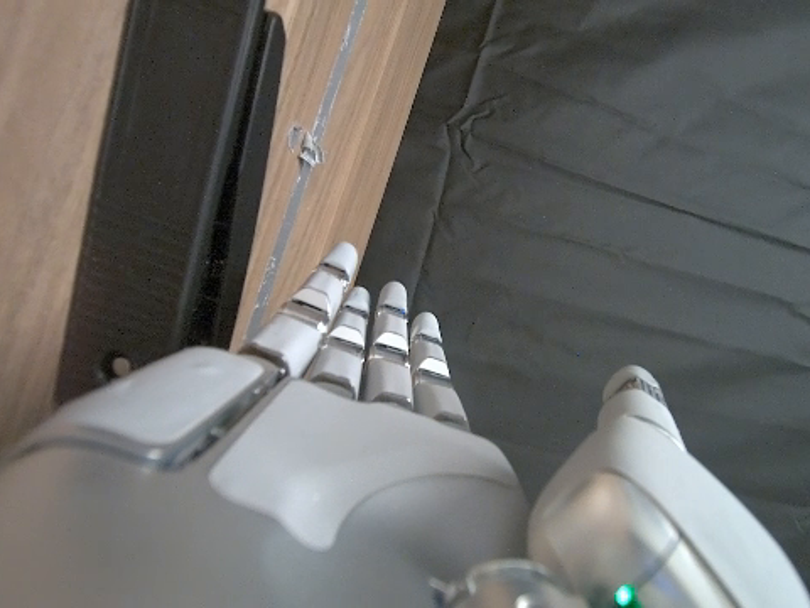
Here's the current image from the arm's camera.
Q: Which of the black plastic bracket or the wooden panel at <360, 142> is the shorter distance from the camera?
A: The black plastic bracket.
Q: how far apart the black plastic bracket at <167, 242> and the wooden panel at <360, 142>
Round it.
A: Approximately 28 centimetres.
